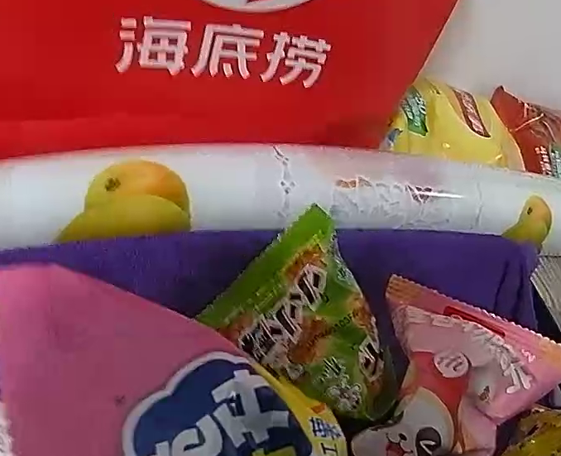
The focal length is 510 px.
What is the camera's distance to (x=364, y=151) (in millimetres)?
247

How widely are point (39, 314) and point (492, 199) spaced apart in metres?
0.260

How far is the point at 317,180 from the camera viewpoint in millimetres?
225

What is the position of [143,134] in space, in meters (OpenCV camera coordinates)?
(-0.063, -0.047, 0.237)

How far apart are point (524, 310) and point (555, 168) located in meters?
0.229

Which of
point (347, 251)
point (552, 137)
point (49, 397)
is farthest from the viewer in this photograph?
point (552, 137)

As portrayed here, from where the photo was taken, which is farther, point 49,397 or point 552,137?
point 552,137

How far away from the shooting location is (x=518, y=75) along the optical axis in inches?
17.58

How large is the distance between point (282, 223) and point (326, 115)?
76 millimetres

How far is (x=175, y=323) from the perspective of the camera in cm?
8.7

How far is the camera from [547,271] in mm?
360

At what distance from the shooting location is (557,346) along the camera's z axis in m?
0.164

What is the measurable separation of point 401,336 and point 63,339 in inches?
5.05

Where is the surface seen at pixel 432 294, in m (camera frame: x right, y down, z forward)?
(0.057, 0.022, 0.185)

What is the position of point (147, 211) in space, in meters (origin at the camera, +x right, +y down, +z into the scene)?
(-0.050, -0.007, 0.191)

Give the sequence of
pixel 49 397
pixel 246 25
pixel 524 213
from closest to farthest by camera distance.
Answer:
pixel 49 397, pixel 246 25, pixel 524 213

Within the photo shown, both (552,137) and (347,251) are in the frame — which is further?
(552,137)

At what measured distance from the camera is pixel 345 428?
169 millimetres

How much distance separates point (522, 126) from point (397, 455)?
37.4 centimetres

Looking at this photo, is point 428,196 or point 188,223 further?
point 428,196

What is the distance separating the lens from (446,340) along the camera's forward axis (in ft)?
0.541

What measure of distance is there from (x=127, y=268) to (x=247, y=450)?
5.31 inches

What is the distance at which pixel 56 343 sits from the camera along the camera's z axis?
3.17 inches
